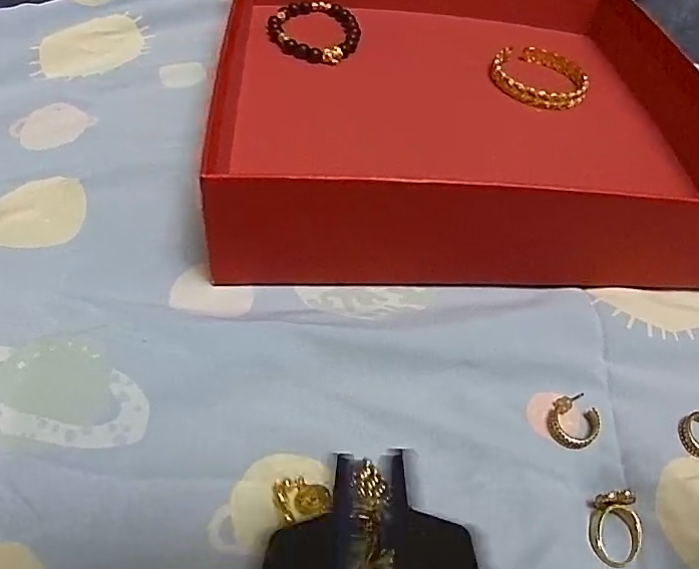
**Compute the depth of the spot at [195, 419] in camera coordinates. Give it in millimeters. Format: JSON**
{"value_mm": 180}

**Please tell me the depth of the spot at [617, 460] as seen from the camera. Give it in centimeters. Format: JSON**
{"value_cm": 18.6}

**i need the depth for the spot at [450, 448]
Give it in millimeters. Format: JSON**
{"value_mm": 184}

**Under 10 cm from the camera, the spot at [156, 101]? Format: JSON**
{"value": false}

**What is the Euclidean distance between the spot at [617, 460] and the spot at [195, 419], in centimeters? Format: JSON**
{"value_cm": 13.6}

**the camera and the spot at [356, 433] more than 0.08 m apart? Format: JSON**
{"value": true}

